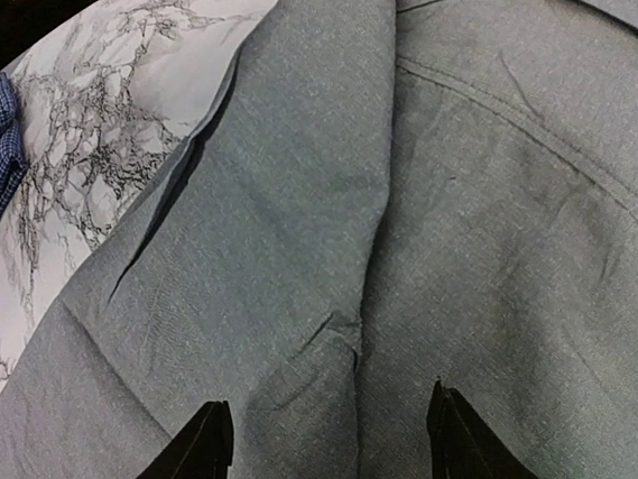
How far away does the pinched grey cloth @ <430, 185> sit from the point where this was shot (cm)? No need to be exact. Tell me briefly. Roughly 14 cm from the viewpoint.
The pinched grey cloth @ <430, 185>, left or right of the fingertips, and how much (cm)? No need to be exact. Tell me briefly. Roughly 4 cm to the right.
To point directly at the pinched grey cloth @ <430, 185>, which way does the arm need to shift in the wrist camera view, upward or downward? Answer in a sentence. The answer is up.
